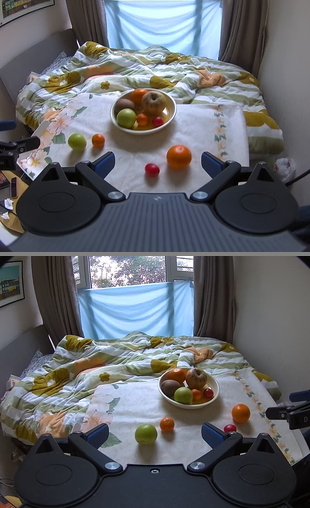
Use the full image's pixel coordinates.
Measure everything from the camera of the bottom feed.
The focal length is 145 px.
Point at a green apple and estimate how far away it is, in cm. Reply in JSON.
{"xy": [146, 433], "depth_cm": 30.5}
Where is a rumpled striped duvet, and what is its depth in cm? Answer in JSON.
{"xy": [96, 364], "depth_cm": 94.5}
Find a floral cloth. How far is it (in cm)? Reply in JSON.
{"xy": [135, 403], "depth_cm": 43.8}
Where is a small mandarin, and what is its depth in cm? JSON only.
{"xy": [167, 424], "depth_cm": 34.0}
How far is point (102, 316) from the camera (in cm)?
140.0
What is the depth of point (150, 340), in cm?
123.4
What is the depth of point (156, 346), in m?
1.207
